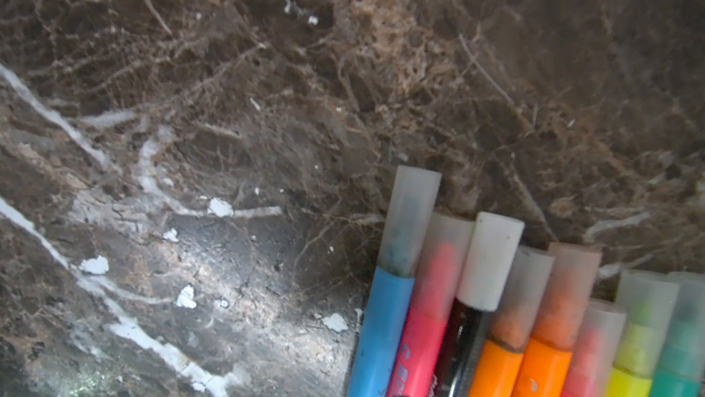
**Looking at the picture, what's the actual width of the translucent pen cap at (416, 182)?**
0.6 in

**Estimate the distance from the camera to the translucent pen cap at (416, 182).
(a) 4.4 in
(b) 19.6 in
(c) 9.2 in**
a

